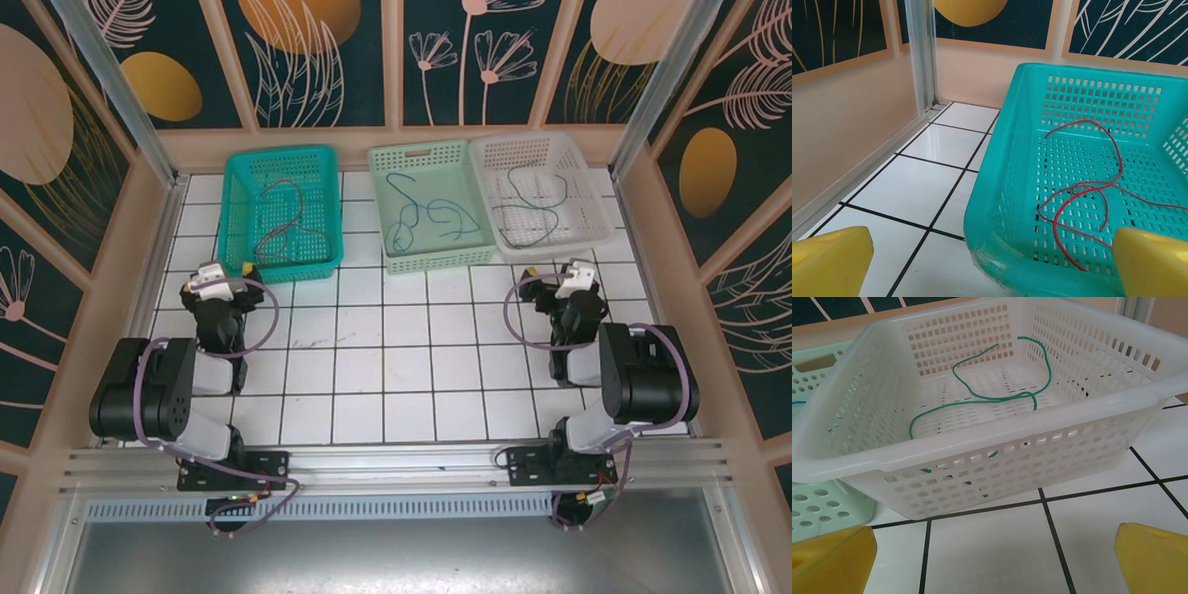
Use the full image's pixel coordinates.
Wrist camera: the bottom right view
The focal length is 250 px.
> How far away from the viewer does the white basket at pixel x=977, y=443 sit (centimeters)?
Depth: 11.9 cm.
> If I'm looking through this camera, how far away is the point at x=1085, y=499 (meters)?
Around 0.204 m.
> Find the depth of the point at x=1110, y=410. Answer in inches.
Its depth is about 5.0 in.
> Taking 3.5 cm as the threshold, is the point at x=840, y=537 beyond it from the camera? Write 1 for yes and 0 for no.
1
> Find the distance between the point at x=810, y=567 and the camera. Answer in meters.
The camera is 0.064 m from the point at x=810, y=567.
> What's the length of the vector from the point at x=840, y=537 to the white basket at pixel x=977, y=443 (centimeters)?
~6.6 cm
